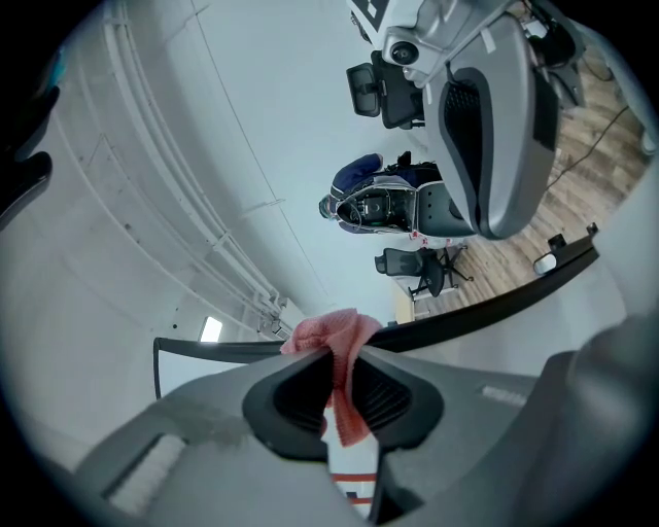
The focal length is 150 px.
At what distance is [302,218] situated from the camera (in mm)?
1980

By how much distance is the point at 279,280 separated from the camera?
2.94 m

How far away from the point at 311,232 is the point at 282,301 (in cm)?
165.1

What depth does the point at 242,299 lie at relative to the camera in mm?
2315

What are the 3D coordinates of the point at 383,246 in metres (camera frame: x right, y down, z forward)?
(0.784, -0.343, 2.321)

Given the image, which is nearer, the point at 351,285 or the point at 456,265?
the point at 456,265

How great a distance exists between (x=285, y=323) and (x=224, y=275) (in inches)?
56.07

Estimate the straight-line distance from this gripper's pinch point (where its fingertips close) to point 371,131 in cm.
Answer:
184.0

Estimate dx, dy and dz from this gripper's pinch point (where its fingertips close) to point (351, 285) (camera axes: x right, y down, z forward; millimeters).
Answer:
(371, 293, 2998)

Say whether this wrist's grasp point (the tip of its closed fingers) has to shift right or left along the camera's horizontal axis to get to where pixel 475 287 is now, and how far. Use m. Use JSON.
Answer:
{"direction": "right", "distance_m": 1.733}

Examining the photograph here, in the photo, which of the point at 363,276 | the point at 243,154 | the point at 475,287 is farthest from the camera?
the point at 363,276

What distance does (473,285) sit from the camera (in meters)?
1.54

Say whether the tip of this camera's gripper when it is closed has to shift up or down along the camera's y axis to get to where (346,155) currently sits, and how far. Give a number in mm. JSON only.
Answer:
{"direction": "up", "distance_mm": 1235}

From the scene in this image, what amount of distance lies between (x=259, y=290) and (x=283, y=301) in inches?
37.57

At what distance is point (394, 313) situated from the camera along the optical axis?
4.15m

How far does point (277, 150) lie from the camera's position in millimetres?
1341

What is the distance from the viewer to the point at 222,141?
117.9 centimetres

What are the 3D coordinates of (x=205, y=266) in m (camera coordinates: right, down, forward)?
(-1.716, -0.035, 1.744)

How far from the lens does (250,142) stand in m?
1.24

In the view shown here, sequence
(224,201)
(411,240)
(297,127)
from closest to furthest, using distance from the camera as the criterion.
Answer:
1. (297,127)
2. (224,201)
3. (411,240)

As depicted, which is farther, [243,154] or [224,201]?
[224,201]

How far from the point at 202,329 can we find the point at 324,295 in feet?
8.08

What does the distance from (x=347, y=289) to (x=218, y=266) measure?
2.44 m

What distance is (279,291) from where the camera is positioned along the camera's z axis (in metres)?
3.22

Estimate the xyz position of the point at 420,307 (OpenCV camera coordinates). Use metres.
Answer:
(2.220, 0.980, 3.566)

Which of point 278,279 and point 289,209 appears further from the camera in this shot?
point 278,279

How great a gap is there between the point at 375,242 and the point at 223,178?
2.22 metres
